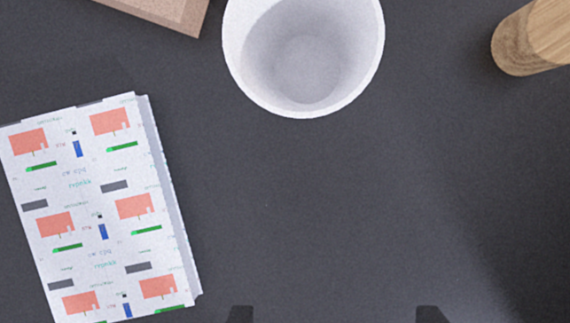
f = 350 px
In camera coordinates, the book at pixel x=99, y=211 has a depth of 0.29 m.
In camera coordinates, the cup at pixel x=303, y=37 has a depth of 0.29 m.
In camera coordinates, the cylinder at pixel x=549, y=32 has a depth of 0.23 m.
